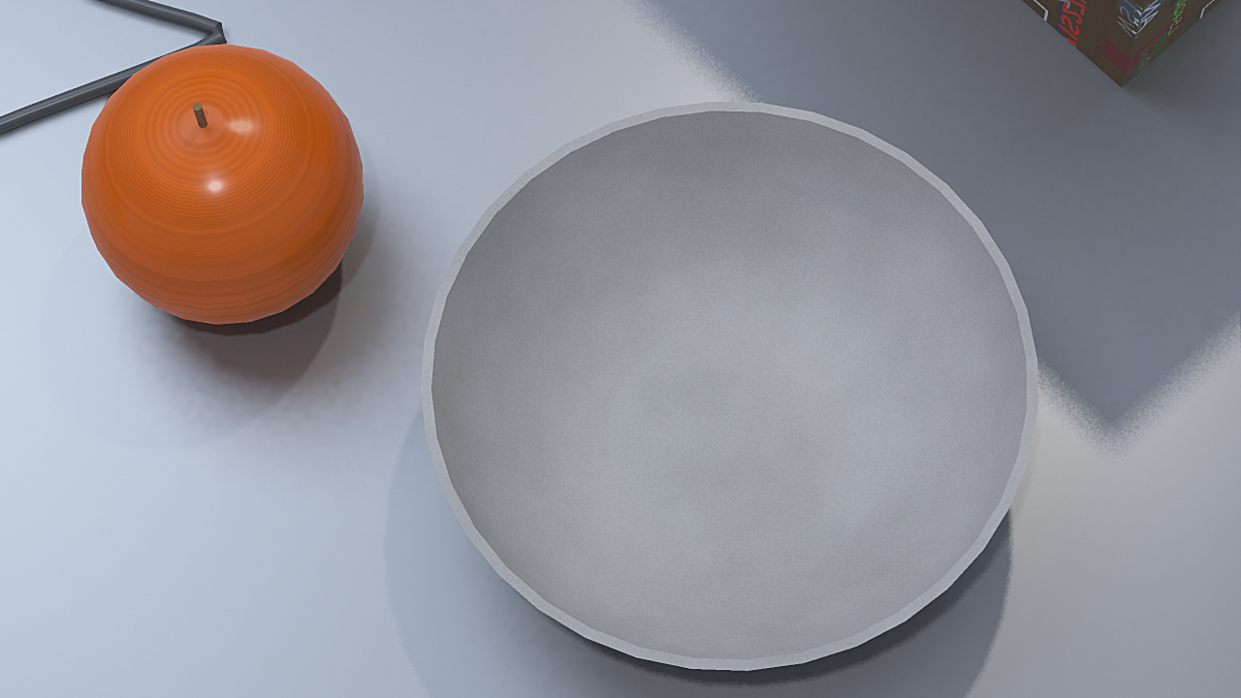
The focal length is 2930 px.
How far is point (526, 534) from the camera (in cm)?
81.4
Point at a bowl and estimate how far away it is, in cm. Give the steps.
Location: (729, 386)
Edges: (421, 386), (1036, 386)
Size in pixels = 1036 - 421 = 615 px
Physical size ≈ 16.9 cm
Depth = focal length × physical size / size in pixels = 2930 × 16.9 / 615 = 80.5 cm
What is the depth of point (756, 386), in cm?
84.9
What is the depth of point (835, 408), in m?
0.845
